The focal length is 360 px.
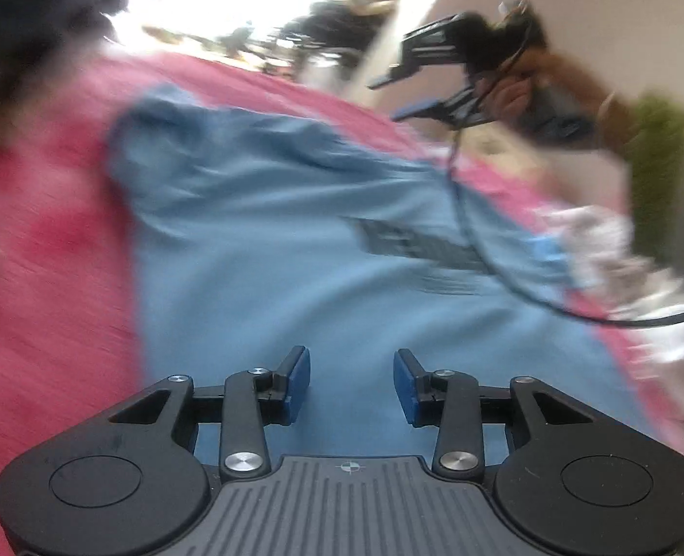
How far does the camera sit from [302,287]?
0.692ft

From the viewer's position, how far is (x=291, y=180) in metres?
0.297

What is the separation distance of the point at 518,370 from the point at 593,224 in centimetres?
54.9

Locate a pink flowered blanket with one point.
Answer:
(39, 252)

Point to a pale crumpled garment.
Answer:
(641,301)

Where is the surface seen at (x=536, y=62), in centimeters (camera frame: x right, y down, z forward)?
(15.2, -16.9, 22.0)

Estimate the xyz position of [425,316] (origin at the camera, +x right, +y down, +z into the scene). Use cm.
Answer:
(5.7, 2.7, 24.4)

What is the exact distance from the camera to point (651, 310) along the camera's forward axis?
0.472 meters

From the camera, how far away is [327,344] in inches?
7.35

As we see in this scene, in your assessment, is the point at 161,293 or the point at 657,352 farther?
the point at 657,352

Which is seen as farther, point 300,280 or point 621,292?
point 621,292

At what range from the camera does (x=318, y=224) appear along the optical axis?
268mm

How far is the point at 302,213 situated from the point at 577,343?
313 mm

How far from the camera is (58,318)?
0.400 feet

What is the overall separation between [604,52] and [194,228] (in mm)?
1975

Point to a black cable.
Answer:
(471,243)

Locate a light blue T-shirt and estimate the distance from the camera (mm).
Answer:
(272, 223), 243 mm

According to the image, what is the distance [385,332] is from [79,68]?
1.266 ft

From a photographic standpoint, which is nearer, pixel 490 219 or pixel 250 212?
pixel 250 212

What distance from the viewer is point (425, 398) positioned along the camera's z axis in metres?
0.100

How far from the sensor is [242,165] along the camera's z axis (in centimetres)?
27.7
